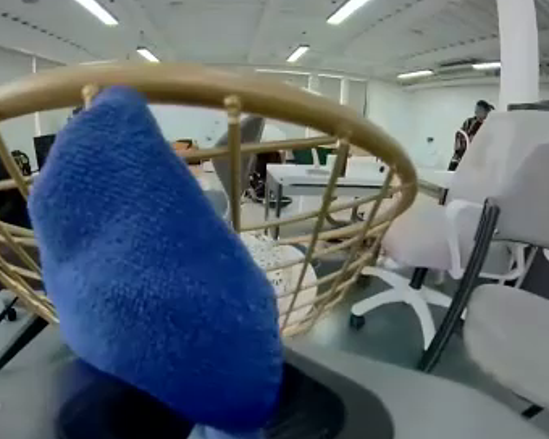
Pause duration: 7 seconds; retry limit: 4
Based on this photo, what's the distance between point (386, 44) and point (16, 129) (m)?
6.92 metres
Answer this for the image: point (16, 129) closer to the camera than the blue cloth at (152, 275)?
no
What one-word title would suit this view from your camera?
Office
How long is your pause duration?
The pause duration is 7 seconds.
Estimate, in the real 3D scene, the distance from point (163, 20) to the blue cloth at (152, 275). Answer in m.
4.74 metres
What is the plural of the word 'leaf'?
The plural of 'leaf' is 'leaves'.
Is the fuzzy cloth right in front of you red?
No, the fuzzy cloth in front of you is blue.
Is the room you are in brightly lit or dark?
The room is brightly lit by ceiling lights.
